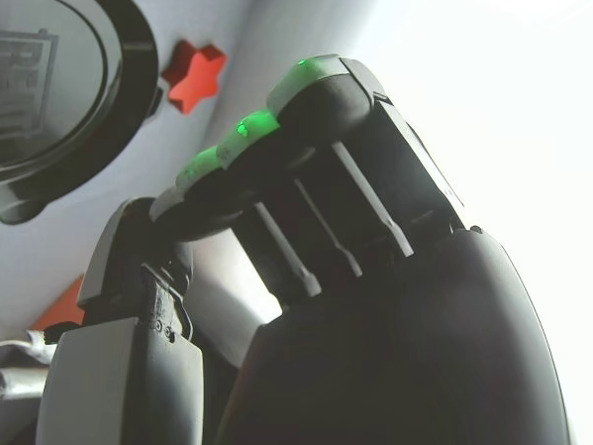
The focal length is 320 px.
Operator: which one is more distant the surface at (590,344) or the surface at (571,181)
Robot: My answer is the surface at (590,344).
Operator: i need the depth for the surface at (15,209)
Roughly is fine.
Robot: Its depth is about 0.22 meters.
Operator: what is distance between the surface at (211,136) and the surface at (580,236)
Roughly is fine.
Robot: About 0.40 meters, straight-line.
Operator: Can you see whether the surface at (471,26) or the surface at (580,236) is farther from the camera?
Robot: The surface at (580,236), I'd say.
